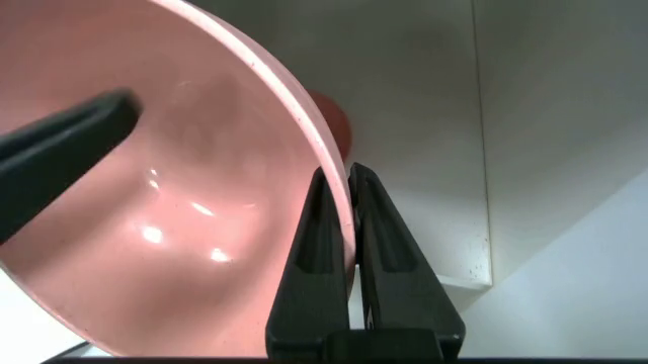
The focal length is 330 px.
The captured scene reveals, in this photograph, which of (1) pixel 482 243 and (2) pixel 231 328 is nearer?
(2) pixel 231 328

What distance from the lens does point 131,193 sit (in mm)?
167

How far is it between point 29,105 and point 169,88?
0.054 metres

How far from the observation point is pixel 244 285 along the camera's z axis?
0.160 meters

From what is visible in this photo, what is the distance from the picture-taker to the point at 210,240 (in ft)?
0.563

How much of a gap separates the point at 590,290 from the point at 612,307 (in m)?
0.014

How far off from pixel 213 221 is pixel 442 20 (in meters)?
0.448

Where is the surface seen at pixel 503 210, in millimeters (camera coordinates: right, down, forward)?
(150, 23, 272)

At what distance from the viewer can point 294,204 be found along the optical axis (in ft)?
0.491

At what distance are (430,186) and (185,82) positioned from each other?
25.6 centimetres

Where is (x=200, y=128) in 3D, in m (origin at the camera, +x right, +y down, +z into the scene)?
(-0.059, -0.026, 0.159)

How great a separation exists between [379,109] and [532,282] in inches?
9.56

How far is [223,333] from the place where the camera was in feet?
0.490

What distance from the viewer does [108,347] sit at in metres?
0.141

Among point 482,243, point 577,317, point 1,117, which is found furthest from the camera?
point 482,243

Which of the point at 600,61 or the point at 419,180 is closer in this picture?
the point at 600,61

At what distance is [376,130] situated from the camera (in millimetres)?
372

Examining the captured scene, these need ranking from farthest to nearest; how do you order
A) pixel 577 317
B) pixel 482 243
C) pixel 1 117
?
1. pixel 482 243
2. pixel 577 317
3. pixel 1 117

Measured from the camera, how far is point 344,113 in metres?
0.365

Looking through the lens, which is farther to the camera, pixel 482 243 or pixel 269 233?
pixel 482 243

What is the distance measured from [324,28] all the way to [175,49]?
395 mm

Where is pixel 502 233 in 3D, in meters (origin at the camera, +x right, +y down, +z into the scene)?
(0.148, 0.041, 0.269)

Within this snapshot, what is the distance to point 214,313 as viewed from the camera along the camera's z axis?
15.6 cm
